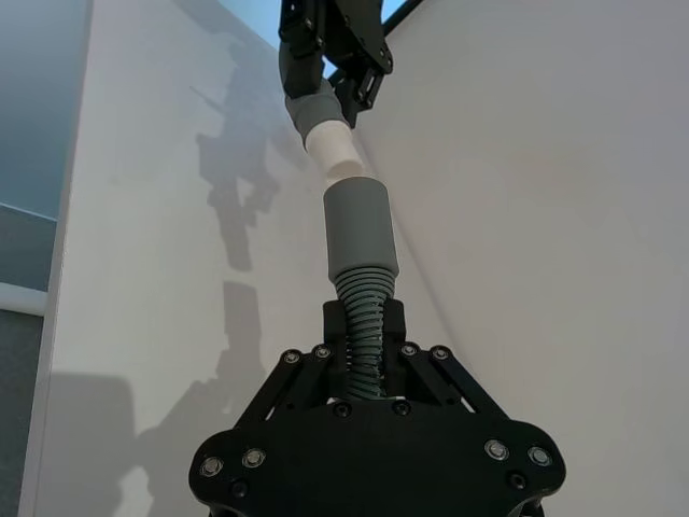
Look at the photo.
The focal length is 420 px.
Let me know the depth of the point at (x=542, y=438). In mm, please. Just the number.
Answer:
109
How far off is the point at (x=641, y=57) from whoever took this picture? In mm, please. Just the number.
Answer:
529
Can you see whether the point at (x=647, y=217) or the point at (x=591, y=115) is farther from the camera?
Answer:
point at (x=591, y=115)
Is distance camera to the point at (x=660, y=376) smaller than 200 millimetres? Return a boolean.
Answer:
false
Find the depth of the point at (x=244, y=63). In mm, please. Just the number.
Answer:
589
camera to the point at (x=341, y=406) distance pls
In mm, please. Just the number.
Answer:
124
